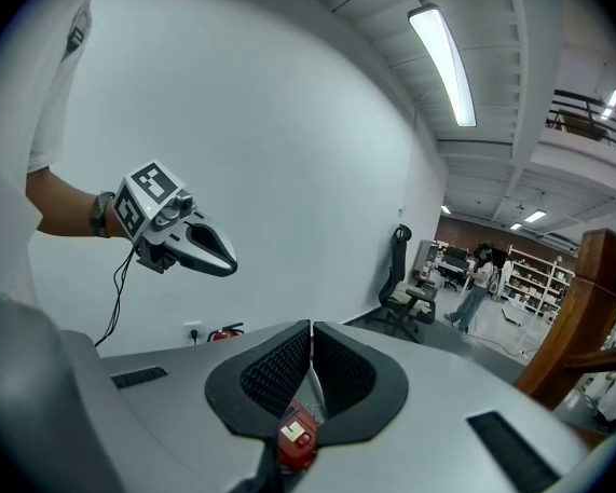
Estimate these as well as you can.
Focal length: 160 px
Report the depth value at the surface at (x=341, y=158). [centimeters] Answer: 92.6 centimeters
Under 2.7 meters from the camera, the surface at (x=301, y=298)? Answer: Yes
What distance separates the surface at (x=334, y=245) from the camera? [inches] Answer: 44.1 inches
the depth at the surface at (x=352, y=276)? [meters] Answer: 1.362 meters
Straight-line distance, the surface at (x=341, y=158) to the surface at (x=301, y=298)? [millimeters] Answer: 957 millimeters
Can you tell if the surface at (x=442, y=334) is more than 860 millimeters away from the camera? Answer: Yes
